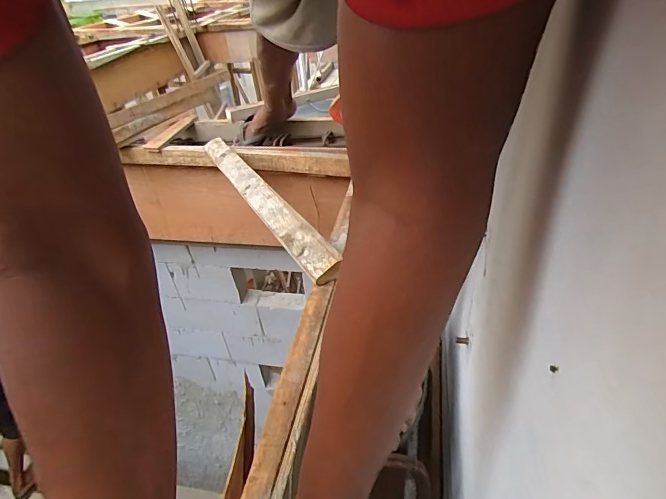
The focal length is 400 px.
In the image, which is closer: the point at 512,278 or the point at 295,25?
the point at 512,278

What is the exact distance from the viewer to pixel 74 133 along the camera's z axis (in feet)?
0.704

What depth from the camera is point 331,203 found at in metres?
1.224

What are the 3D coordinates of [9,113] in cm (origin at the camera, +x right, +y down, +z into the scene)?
(-15.0, -6.3, 18.8)

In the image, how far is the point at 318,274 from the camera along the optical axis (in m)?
0.657

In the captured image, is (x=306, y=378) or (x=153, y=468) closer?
(x=153, y=468)

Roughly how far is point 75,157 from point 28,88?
0.037 m

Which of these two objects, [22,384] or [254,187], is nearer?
[22,384]

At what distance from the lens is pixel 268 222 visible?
0.811 m

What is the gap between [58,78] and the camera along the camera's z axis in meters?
0.205

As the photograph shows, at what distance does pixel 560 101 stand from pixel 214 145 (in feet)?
3.586

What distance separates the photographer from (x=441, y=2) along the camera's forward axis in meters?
0.132

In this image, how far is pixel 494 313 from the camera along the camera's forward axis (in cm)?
29.0

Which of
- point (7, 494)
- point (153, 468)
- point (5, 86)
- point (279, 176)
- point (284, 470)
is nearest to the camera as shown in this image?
point (5, 86)

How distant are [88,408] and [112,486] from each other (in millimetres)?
45

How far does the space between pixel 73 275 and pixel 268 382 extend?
1.911 m

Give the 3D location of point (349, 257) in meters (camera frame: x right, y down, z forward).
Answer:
(0.009, 0.004, 0.217)

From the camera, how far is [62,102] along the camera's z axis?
208 mm

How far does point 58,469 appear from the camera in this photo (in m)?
0.219

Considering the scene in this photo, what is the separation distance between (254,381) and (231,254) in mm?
770

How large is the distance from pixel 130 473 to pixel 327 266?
451mm

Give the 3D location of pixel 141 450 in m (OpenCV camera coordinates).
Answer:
(-0.112, 0.118, 0.237)

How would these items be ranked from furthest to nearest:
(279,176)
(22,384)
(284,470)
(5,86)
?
1. (279,176)
2. (284,470)
3. (22,384)
4. (5,86)
